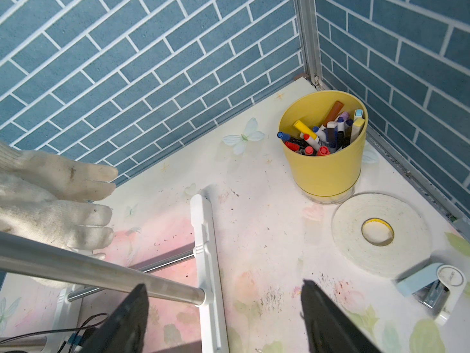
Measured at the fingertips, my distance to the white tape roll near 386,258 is 0.340 metres.
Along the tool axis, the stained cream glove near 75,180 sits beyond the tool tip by 0.143 metres.
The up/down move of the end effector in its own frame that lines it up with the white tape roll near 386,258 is 0.166 metres down.
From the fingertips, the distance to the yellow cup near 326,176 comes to 0.278 metres.
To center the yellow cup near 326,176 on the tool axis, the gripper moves 0.157 metres right and 0.067 metres down.
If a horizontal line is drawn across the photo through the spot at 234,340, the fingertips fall above it.
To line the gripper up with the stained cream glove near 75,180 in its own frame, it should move 0.160 metres left and 0.031 metres down.
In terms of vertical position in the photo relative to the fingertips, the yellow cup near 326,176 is further up.
